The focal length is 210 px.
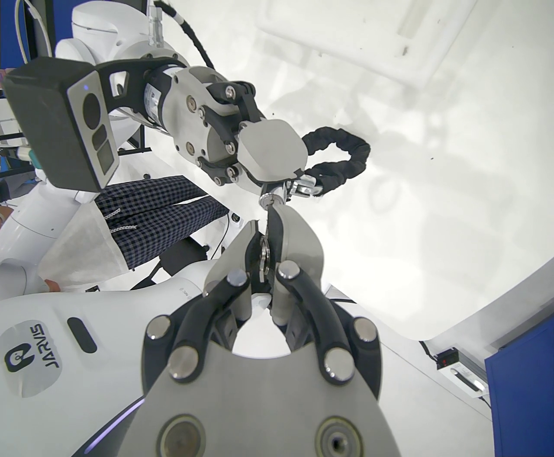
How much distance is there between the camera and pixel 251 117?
5.75 inches

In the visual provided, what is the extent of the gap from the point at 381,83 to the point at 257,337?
182.4 cm

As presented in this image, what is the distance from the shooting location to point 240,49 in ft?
1.39

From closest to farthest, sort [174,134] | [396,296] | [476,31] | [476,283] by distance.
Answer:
1. [174,134]
2. [476,31]
3. [476,283]
4. [396,296]

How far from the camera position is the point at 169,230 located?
0.90 m

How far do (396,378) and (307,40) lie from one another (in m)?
1.83

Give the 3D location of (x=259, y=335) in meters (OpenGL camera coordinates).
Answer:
(-0.113, -0.960, -1.663)

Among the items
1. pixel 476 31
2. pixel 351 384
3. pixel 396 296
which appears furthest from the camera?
pixel 396 296

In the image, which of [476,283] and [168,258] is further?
[168,258]

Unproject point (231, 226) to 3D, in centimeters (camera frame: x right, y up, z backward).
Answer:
(-20.3, -4.1, -101.5)

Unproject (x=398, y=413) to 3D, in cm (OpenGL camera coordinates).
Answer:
(92.5, -144.1, -138.6)

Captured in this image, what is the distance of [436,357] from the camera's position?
1031mm

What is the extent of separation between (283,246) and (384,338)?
4.971 ft

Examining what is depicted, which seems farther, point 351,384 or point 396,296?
point 396,296

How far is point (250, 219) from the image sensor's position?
1.940 ft

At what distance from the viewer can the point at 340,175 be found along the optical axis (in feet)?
0.57

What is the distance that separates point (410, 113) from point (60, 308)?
62.6cm

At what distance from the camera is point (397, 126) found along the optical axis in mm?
331

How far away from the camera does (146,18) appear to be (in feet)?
0.63

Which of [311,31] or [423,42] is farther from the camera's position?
[311,31]

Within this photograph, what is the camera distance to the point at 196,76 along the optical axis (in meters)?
0.15

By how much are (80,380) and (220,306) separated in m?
0.33

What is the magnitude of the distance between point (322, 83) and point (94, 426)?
0.59m
